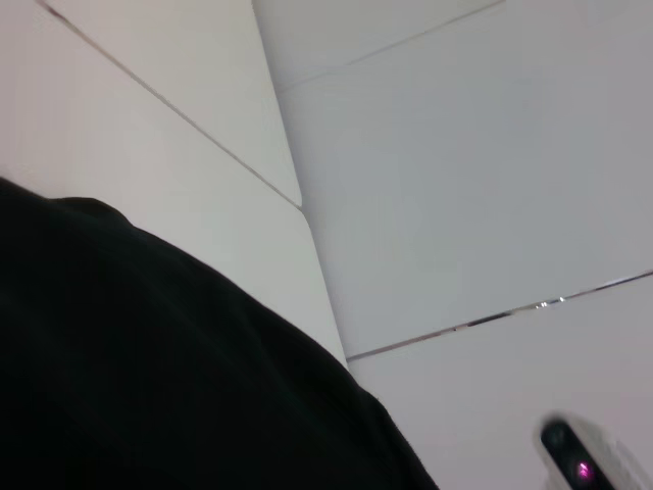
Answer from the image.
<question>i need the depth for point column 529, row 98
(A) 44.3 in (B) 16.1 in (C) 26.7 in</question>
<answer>(C) 26.7 in</answer>
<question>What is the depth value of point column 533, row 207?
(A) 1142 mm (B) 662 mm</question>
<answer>(B) 662 mm</answer>
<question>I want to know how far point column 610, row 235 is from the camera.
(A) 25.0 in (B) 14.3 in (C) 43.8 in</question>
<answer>(A) 25.0 in</answer>
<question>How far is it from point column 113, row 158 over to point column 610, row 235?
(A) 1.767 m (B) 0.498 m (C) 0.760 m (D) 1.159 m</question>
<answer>(B) 0.498 m</answer>
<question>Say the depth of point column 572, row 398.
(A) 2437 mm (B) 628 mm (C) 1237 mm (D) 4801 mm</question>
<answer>(B) 628 mm</answer>
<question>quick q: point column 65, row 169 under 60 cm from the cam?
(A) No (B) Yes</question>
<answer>(B) Yes</answer>
